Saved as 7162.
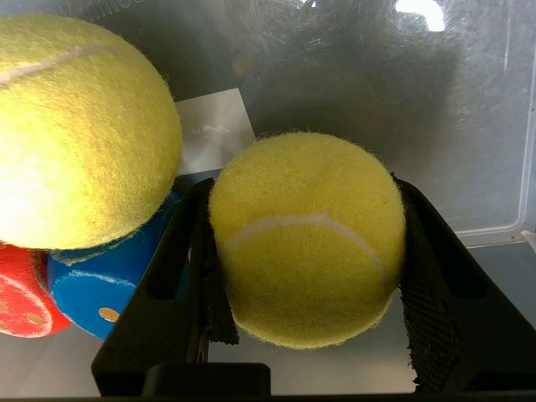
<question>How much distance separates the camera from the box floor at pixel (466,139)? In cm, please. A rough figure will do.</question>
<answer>About 14 cm.</answer>
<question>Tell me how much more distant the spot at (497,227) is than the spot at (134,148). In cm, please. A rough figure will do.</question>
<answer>6 cm, approximately.</answer>
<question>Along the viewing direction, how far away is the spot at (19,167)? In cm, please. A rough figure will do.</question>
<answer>The depth is 9 cm.</answer>
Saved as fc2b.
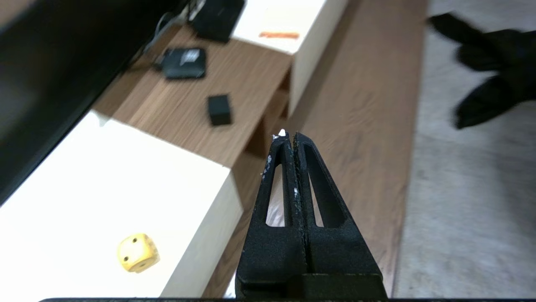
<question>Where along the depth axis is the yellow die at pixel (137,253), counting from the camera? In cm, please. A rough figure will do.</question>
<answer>It's 44 cm away.</answer>
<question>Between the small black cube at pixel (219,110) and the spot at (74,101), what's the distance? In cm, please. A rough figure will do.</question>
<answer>Estimated: 32 cm.</answer>
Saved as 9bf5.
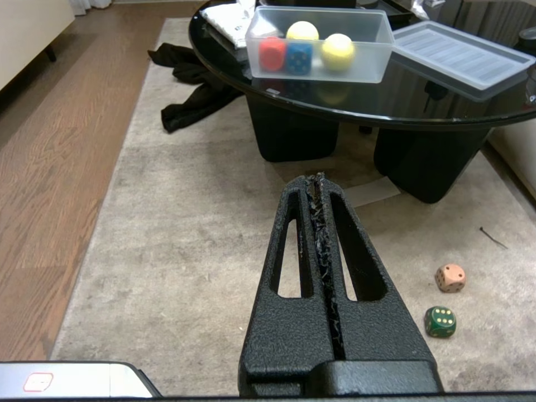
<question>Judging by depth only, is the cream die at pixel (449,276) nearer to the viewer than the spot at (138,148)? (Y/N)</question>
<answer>Y.</answer>
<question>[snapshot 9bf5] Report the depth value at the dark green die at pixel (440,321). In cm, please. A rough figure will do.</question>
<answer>Around 71 cm.</answer>
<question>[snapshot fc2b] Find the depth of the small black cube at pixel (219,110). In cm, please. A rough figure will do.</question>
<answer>It's roughly 54 cm from the lens.</answer>
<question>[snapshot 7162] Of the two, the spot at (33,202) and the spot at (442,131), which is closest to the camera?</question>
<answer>It looks like the spot at (33,202) is nearer.</answer>
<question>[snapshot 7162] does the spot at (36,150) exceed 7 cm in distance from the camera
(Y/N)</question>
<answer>Y.</answer>
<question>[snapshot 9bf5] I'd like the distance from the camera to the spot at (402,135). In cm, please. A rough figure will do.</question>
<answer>Depth: 93 cm.</answer>
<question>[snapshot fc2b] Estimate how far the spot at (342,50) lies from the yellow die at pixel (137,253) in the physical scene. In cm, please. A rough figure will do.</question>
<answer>Approximately 119 cm.</answer>
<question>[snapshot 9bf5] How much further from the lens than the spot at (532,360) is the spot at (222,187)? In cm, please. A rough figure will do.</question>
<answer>The gap is 37 cm.</answer>
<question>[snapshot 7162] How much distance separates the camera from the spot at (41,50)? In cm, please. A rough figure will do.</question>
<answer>That's 9 cm.</answer>
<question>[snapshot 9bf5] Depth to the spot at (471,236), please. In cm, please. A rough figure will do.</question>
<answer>Around 92 cm.</answer>
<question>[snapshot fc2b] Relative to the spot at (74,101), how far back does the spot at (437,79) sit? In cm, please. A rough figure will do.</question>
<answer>Something like 59 cm.</answer>
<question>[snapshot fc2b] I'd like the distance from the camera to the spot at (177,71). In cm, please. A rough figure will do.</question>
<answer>About 63 cm.</answer>
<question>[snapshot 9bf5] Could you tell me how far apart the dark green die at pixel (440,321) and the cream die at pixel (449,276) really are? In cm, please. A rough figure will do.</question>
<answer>Around 12 cm.</answer>
